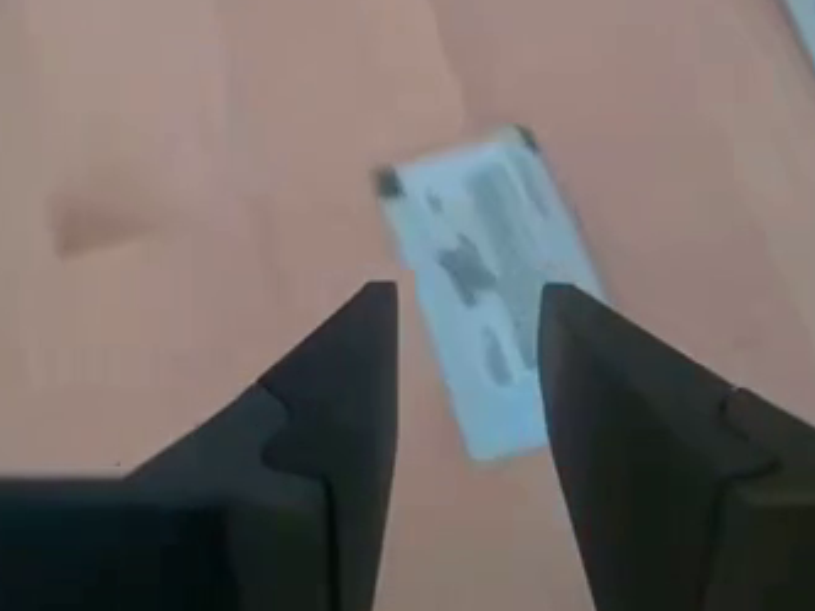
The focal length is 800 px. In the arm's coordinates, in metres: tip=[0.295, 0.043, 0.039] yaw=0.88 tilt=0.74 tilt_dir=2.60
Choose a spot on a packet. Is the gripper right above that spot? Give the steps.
Packet: pixel (475, 261)
Going straight down, the gripper lands at: (483, 384)
Offset right in the picture ≈ -0.001 m
Offset up in the picture ≈ 0.024 m
Picture right, in the arm's axes = (cos(yaw), sin(yaw)) = (cos(0.88), sin(0.88)) = (0.637, 0.771)
Picture up, in the arm's axes = (-sin(yaw), cos(yaw)) = (-0.771, 0.637)
Move = offset right × picture right + offset up × picture up = -0.001 × (0.637, 0.771) + 0.024 × (-0.771, 0.637) = (-0.019, 0.015) m
Target = tip + move = (0.295, 0.043) + (-0.019, 0.015) = (0.276, 0.058) m
Distance to move = √((-0.019)² + 0.015²) = 0.024 m
Lined up (within 0.02 m)? 0.024 ≥ 0.02, so no
